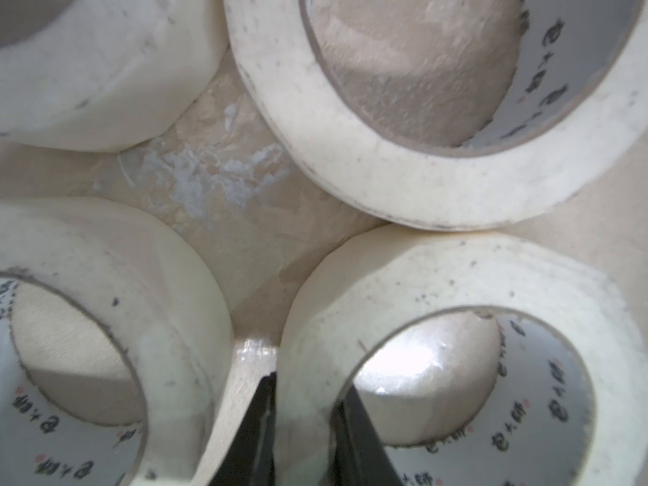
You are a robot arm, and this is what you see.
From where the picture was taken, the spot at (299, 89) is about 0.067 m away.
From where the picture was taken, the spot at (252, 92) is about 0.068 m away.
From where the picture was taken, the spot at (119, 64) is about 0.061 m away.
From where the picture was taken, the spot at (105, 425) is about 0.118 m away.
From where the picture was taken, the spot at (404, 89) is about 0.097 m away.
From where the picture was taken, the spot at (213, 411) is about 0.085 m away.
